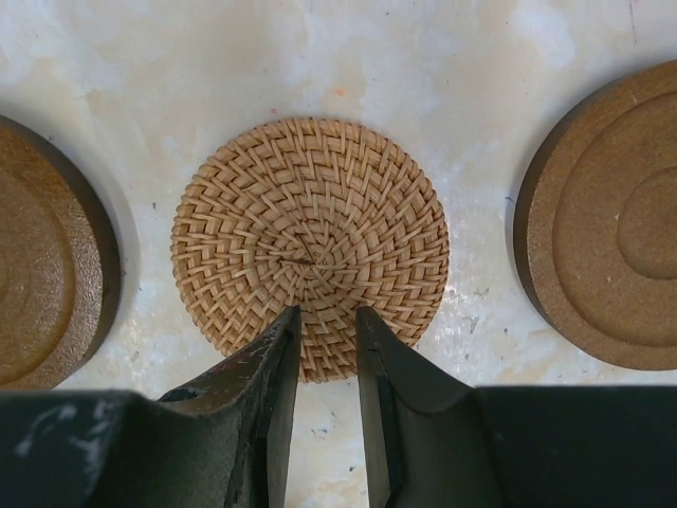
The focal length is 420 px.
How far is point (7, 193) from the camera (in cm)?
13.6
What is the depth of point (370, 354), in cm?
9.9
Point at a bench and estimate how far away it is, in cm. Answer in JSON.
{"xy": [477, 64], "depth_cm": 13.9}
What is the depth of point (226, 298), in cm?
14.9
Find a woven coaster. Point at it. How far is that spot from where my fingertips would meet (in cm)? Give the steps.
Where the fingertips would meet: pixel (328, 313), depth ≈ 14.9 cm
Woven coaster: pixel (310, 254), depth ≈ 14.7 cm
Forward = object depth − fingertip depth = 14.7 − 14.9 = -0.2 cm
Right of the fingertips ≈ -0.6 cm
Down from the fingertips ≈ -2.1 cm
Distance = √(forward² + right² + down²) = √((-0.2)² + (-0.6)² + (-2.1)²) = 2.2 cm
